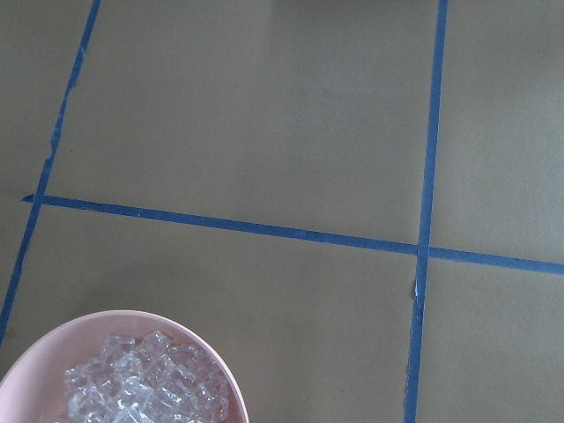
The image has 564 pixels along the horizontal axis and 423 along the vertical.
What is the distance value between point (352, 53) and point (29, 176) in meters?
0.376

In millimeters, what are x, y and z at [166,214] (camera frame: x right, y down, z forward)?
(-121, 5, 421)

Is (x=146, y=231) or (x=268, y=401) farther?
(x=146, y=231)

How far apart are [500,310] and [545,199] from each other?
0.120 m

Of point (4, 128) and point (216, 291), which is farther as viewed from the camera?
point (4, 128)

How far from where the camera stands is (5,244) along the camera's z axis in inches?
16.72

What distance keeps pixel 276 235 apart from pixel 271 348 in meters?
0.108

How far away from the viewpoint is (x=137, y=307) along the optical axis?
0.402 meters

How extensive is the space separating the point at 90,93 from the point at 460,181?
1.348 feet

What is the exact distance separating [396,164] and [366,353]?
0.189 metres

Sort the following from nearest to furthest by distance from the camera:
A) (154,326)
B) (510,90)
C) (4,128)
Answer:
(154,326)
(510,90)
(4,128)

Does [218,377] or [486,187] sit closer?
[218,377]

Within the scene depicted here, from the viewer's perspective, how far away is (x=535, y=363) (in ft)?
1.207

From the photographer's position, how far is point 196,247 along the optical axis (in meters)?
0.411

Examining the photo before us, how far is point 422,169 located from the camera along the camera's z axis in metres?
0.414

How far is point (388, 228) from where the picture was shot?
1.322 ft

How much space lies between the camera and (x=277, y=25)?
0.462 metres

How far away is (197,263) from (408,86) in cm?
28.8

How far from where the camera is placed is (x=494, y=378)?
367mm

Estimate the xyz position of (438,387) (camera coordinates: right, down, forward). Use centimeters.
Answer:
(14.1, 16.1, 36.9)

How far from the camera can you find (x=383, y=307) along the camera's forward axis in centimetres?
38.7

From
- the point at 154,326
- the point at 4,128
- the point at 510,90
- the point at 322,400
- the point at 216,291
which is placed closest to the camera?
the point at 154,326

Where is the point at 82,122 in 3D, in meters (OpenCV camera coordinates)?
(-0.222, -0.098, 0.451)
